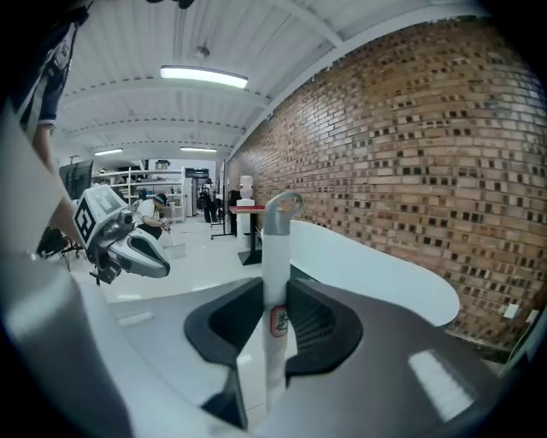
As far as I can tell, point (x=264, y=126) is 2.18 meters from the camera.
Subtracting the depth of point (x=363, y=160) from that of point (x=304, y=218) gives 0.61 meters.
A straight line from point (x=209, y=201) to the broom seen at (x=275, y=257) would be 4.85 meters long.
Measured in 3D, the distance from point (x=208, y=110) to point (x=304, y=218) is 3.22 meters.
Measured from the camera, the closer of point (x=208, y=110) and the broom seen at (x=275, y=257) is the broom seen at (x=275, y=257).
Comparing point (x=209, y=201) with point (x=333, y=267), the object at greater depth is point (x=209, y=201).
